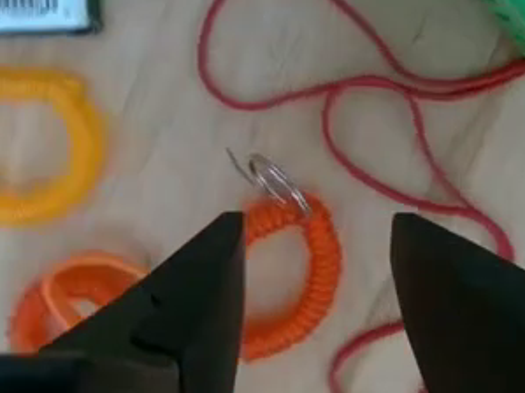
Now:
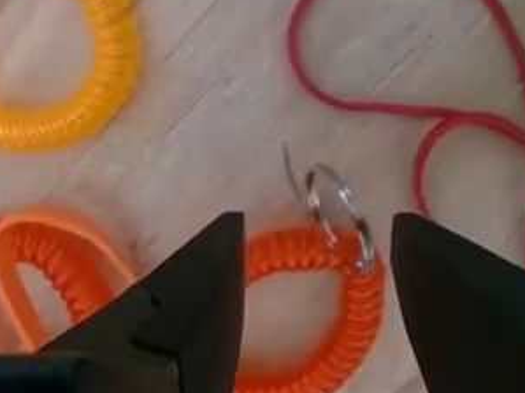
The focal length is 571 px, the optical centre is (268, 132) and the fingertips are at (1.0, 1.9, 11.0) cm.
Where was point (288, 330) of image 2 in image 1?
[276, 278]
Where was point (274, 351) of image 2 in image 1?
[270, 297]
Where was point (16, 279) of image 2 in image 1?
[74, 313]
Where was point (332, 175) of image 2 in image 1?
[263, 159]
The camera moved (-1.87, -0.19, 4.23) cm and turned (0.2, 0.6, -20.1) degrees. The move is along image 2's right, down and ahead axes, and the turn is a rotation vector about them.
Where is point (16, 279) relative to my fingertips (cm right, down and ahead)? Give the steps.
Match in image 1: (74, 313)
Lens distortion: small
Without the rotation = (74, 313) rotated by (-0.2, -0.6, 20.1) degrees = (16, 237)
Shift in y = 237 - 279 = -42 px
Pixels from centre = 237 - 132 = 105 px
Depth = (focal length × move down - pixels from centre × move ahead) / shift = (571 × (-0.19) - 105 × 4.23) / (-42) = (-108.49 - 444.15) / (-42) = -552.64 / (-42) = 13.2 cm
Right of the camera = (x - centre x) × depth / focal length = (16 - 268) × 13.2 / 571 = -5.8 cm
Down from the camera = (y - centre y) × depth / focal length = (279 - 132) × 13.2 / 571 = 3.4 cm
Offset = (right, down, depth) - fingertips = (-5.8, 3.4, 13.2) - (1.0, 1.9, 11.0) = (-6.8, 1.5, 2.2) cm
Between the fingers? no
